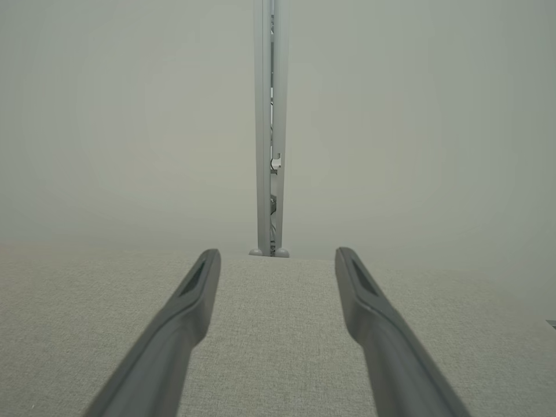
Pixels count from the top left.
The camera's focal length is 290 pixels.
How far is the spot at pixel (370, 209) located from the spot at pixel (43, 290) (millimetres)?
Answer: 679 mm
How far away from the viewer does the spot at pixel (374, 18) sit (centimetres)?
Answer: 62.0 cm
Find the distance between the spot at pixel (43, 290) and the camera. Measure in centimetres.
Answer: 35.9 cm
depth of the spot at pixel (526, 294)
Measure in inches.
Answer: 29.9 in
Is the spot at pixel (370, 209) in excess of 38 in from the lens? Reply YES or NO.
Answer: NO
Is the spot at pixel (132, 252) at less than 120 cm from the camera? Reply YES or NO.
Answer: YES
